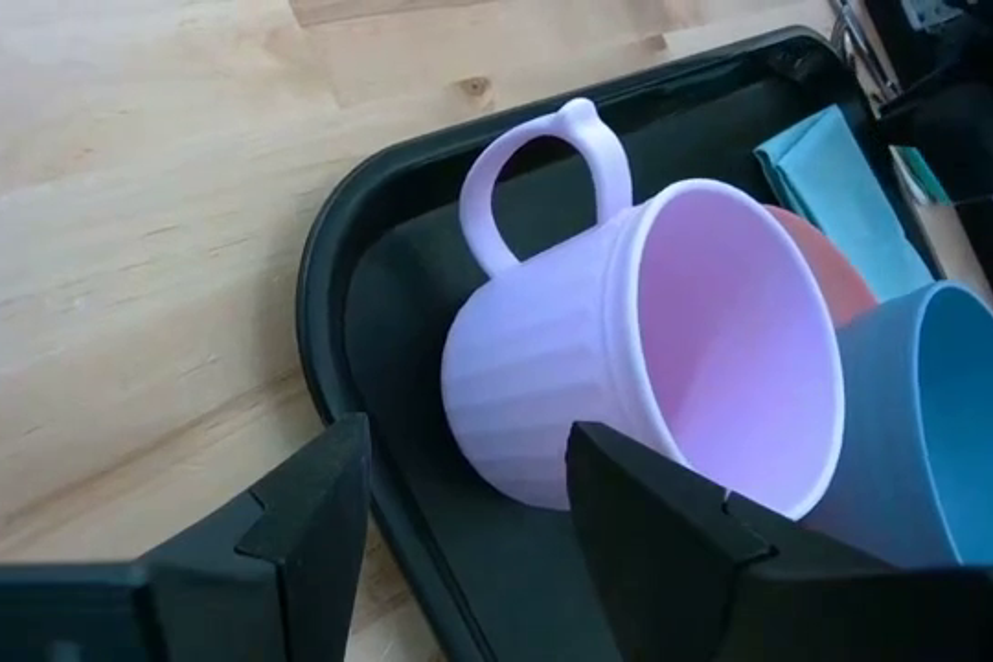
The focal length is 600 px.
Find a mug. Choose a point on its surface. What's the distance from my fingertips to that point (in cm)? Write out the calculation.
Where the fingertips would meet: pixel (470, 441), depth ≈ 11.0 cm
Mug: pixel (613, 368), depth ≈ 12.8 cm
Ahead = object depth - fingertip depth = 12.8 - 11.0 = 1.8 cm
Right of the fingertips ≈ 3.3 cm
Down from the fingertips ≈ -1.2 cm
Straight-line distance = √(ahead² + right² + down²) = √(1.8² + 3.3² + (-1.2)²) = 3.9 cm
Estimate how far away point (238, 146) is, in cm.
18.5
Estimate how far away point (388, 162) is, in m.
0.190
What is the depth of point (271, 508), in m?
0.069
